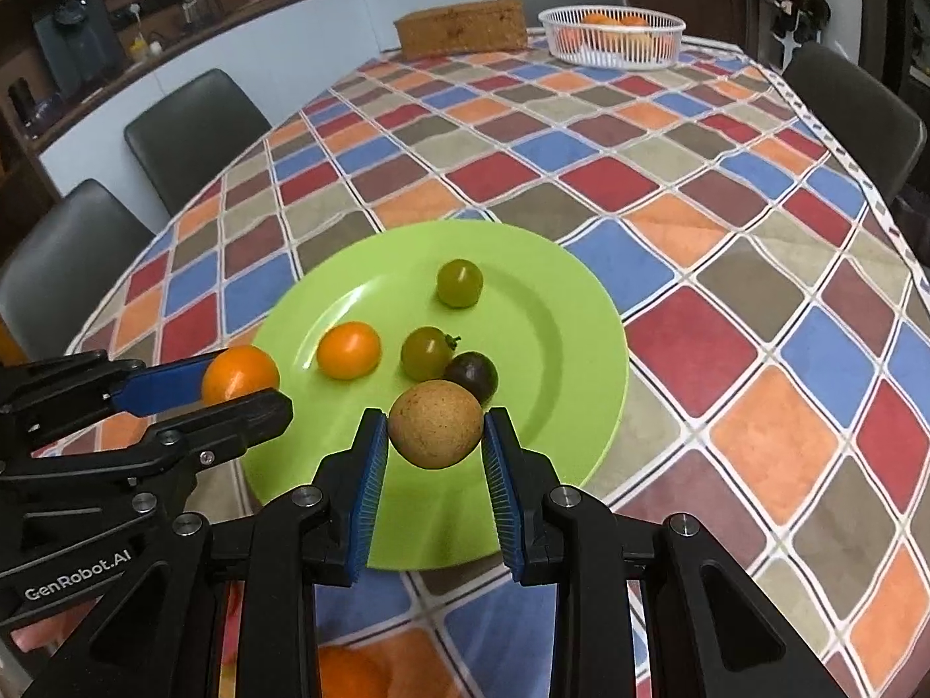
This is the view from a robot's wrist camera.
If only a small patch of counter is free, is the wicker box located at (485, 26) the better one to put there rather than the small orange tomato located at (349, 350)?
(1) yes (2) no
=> (2)
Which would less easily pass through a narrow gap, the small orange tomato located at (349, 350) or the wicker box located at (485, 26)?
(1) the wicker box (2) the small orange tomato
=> (1)
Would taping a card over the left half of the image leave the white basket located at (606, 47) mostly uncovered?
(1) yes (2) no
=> (1)
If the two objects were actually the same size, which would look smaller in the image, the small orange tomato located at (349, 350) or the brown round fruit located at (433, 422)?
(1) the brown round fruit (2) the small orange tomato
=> (2)
